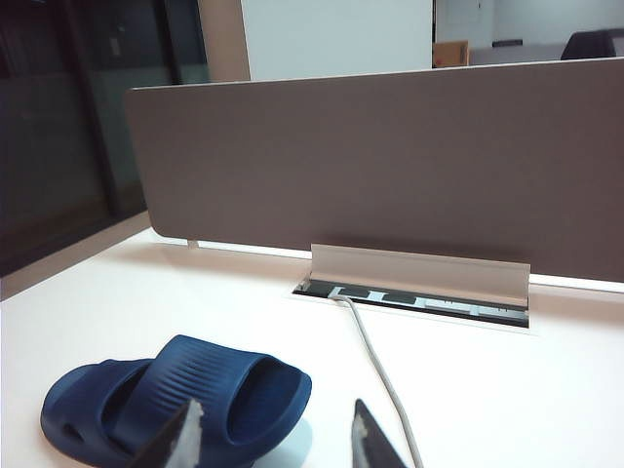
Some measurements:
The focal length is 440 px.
Judging by the wrist camera, the tool tip reaches alignment with the slipper at <104, 409> by moving down.
In the photo, the slipper at <104, 409> is found to the left of the gripper.
To be level with the slipper at <104, 409>, the gripper must still advance 8.5 inches.
